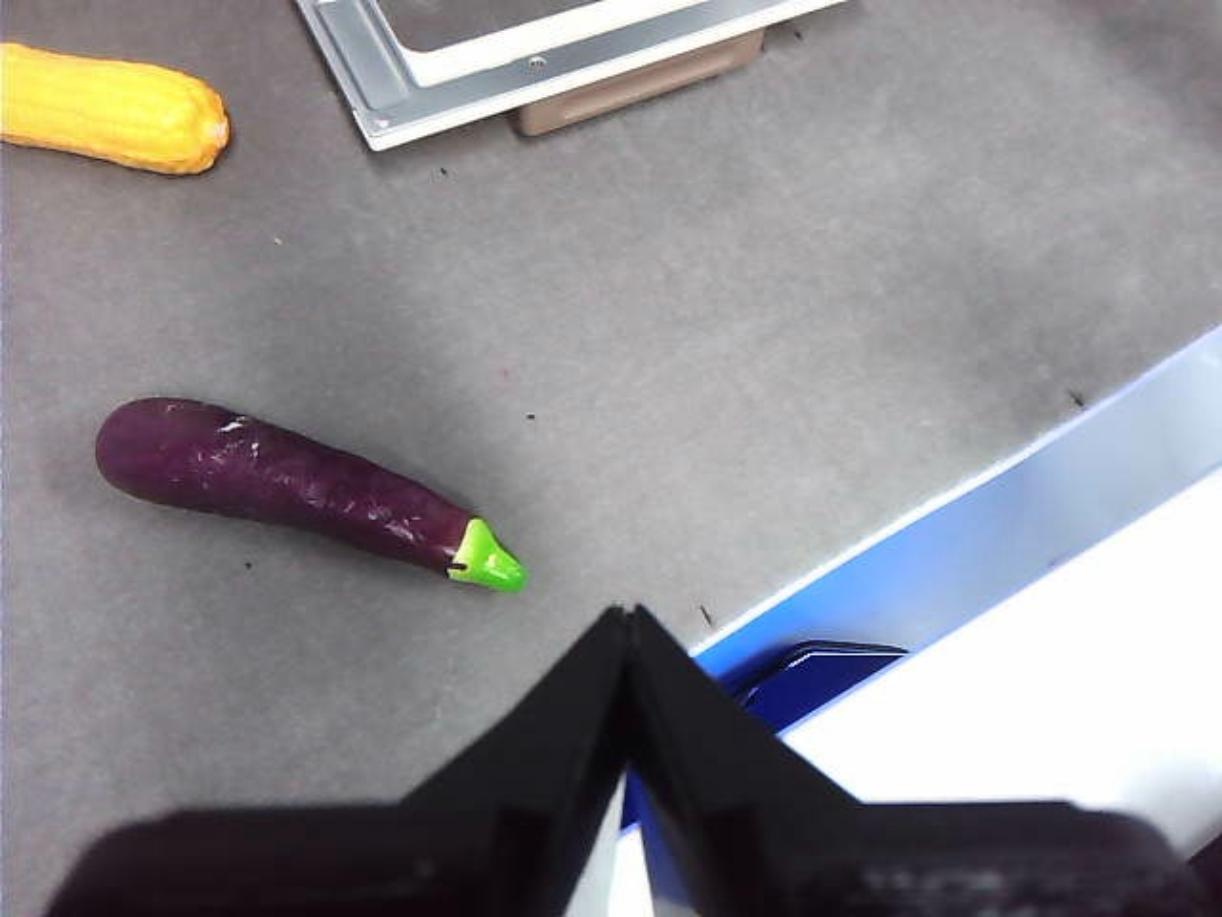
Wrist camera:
Q: What's the span of the purple eggplant along its longest direction, in cm?
A: 15.1 cm
Q: As seen in the photo, which lies farther from the camera: the open door or the purple eggplant?
A: The open door
Q: Does the purple eggplant stretch wider than 1 cm? (Y/N)
A: Y
Q: How far into the scene is the corn cob, counting from the camera, in cm?
A: 37.1 cm
